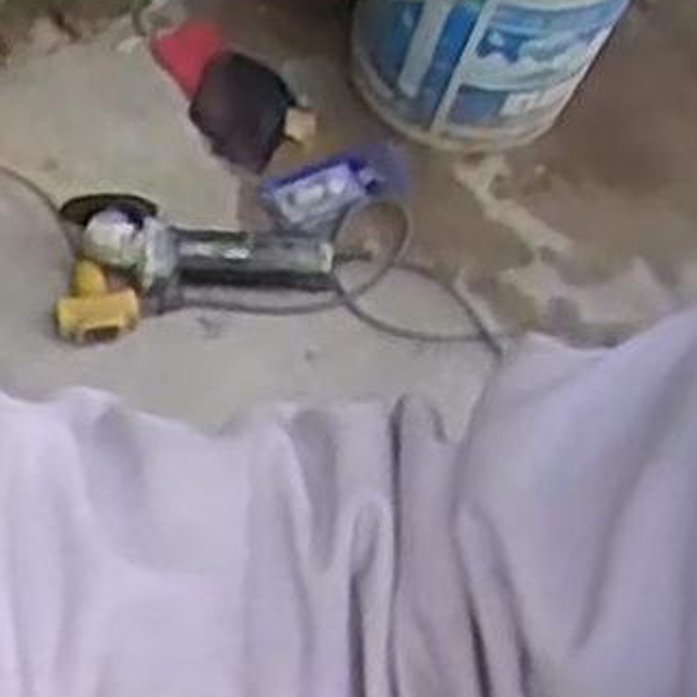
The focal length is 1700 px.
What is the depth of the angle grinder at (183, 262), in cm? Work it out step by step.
Edge pixels: (73, 267), (335, 267)
Real size: about 26.1 cm
Apparent size = 335 - 73 = 262 px
Depth = focal length * real size / apparent size = 1700 * 26.1 / 262 = 169.4 cm
